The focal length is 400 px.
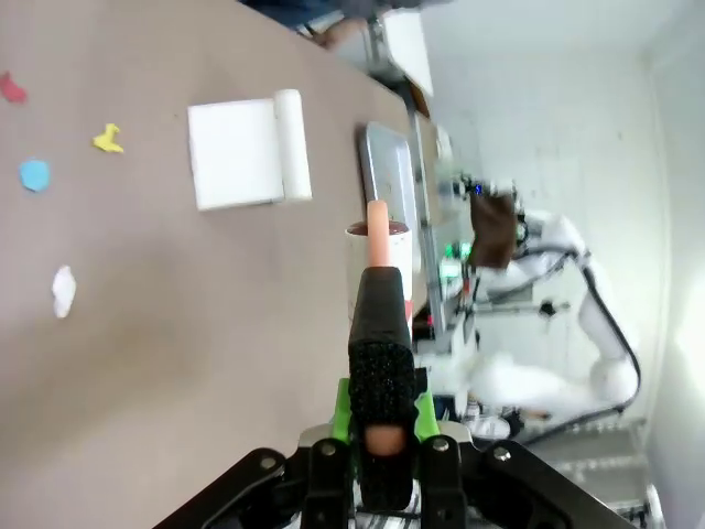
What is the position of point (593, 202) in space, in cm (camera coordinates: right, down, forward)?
(214.3, -60.8, 309.8)

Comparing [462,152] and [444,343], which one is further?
[462,152]

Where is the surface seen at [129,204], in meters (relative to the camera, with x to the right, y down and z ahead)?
(-0.180, -0.053, 0.285)

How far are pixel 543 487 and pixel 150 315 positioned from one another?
0.309 m

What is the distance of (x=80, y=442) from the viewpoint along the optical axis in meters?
0.223

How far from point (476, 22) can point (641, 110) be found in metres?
1.675

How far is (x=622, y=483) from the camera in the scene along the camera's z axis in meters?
2.551

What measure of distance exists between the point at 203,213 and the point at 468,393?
2.749 ft

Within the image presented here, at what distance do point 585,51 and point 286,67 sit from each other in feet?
11.757

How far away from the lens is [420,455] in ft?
0.328

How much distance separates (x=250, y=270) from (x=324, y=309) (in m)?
0.177

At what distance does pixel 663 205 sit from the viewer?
2.780 m

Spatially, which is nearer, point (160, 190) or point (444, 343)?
point (160, 190)

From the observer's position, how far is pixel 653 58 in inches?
94.36

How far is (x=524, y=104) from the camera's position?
10.421ft

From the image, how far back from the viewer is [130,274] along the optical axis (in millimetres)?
285

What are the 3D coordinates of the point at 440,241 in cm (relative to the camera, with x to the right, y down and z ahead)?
(48.0, -15.7, 216.9)

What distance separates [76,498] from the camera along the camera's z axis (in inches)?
8.12

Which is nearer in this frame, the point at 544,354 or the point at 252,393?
the point at 252,393

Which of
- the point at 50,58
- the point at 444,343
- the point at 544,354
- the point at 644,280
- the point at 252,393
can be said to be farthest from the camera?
the point at 544,354

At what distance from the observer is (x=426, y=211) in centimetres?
201.7

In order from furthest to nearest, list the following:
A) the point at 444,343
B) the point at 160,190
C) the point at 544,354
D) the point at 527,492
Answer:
1. the point at 544,354
2. the point at 444,343
3. the point at 160,190
4. the point at 527,492

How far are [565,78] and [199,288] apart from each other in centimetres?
373.7
